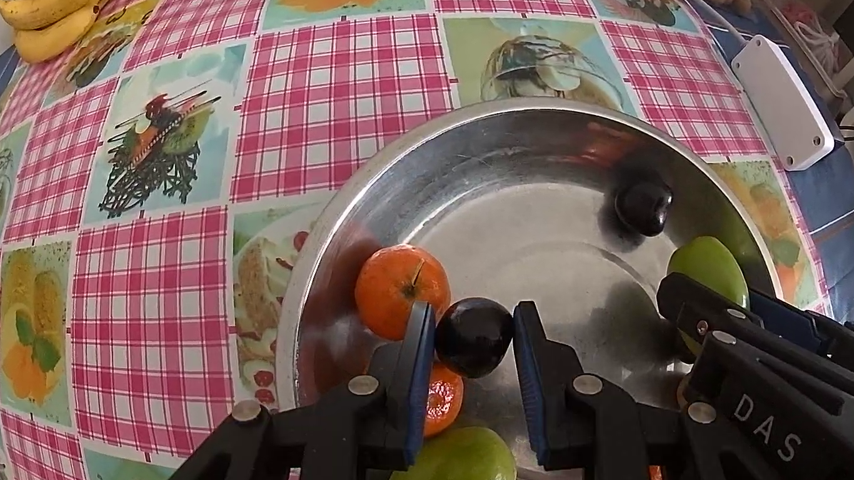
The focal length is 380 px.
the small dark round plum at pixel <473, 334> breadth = 0.023 m
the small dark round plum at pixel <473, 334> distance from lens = 0.112 m
